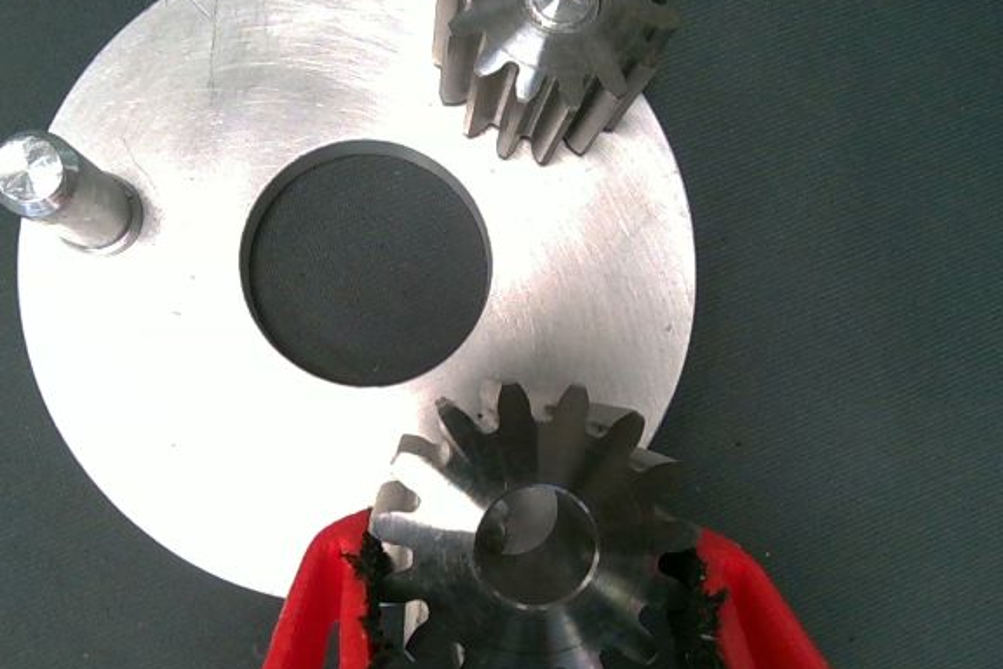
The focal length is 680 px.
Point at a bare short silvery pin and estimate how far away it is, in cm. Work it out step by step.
Pixel: (54, 189)
Opposite edges: (45, 224), (88, 160)
Apparent size = √((88 - 45)² + (224 - 160)²) = 77 px
True size ≈ 1.3 cm
Distance from the camera = focal length · true size / apparent size = 680 · 1.3 / 77 = 11.5 cm
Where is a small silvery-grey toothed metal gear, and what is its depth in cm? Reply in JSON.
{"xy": [528, 563], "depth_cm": 8.3}
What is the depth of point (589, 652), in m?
0.082
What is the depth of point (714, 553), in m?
0.083
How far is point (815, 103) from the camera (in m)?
0.153
